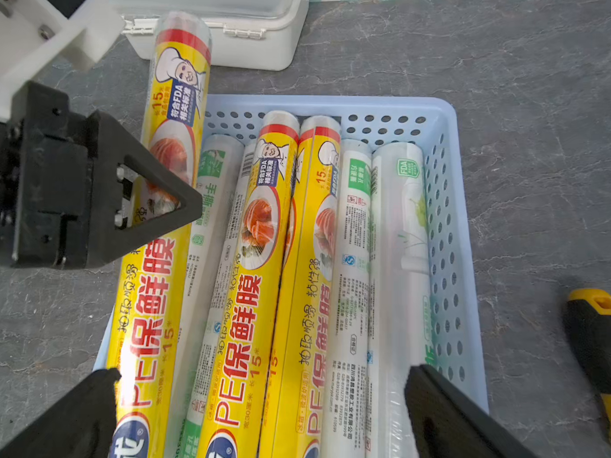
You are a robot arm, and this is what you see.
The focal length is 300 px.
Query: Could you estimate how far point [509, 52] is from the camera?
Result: ~429 millimeters
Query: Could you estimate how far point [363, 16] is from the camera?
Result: ~470 millimeters
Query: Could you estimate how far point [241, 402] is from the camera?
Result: ~191 millimeters
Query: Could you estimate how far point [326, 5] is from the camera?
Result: ~484 millimeters
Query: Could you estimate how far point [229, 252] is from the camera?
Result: ~271 millimeters
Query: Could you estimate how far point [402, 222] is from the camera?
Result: ~279 millimeters
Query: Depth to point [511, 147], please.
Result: ~368 millimeters
